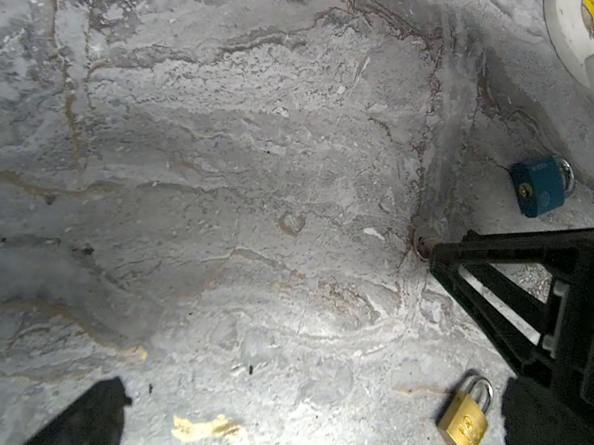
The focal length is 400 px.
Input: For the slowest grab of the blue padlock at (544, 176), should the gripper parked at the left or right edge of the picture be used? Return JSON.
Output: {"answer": "left"}
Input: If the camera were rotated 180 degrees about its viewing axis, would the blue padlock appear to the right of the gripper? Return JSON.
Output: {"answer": "no"}
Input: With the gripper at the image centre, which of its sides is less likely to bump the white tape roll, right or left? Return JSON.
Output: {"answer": "left"}
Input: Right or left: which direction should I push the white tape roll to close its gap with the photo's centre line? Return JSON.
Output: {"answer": "left"}
